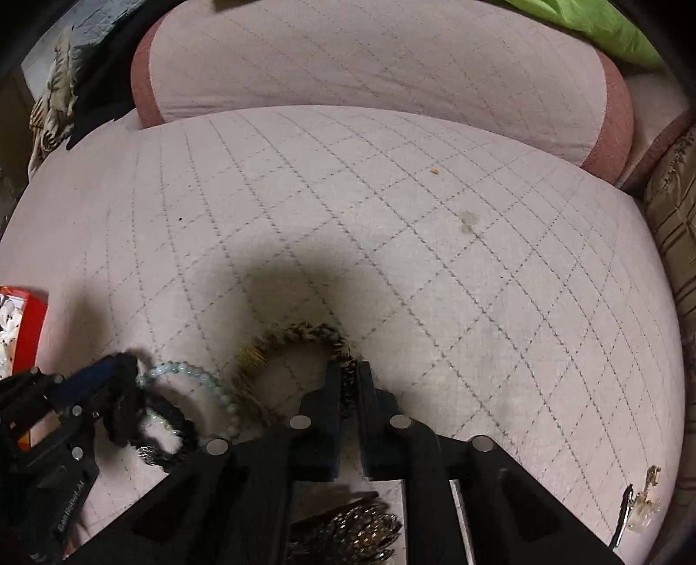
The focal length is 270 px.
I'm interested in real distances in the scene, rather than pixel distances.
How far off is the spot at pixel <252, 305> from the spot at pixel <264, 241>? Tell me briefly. Around 1.6 inches.
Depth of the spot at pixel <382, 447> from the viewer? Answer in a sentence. I'd estimate 2.8 inches.
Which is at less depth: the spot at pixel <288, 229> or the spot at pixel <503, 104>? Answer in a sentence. The closer one is the spot at pixel <288, 229>.
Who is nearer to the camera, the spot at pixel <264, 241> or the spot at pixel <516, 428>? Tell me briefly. the spot at pixel <516, 428>
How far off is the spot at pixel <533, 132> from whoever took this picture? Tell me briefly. Looks like 8.3 inches.
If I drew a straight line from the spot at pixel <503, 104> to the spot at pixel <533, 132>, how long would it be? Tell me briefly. Approximately 2.1 inches.
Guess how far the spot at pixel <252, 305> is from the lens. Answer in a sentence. The depth is 5.5 inches.
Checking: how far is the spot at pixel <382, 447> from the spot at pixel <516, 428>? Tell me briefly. About 3.6 inches, straight-line.
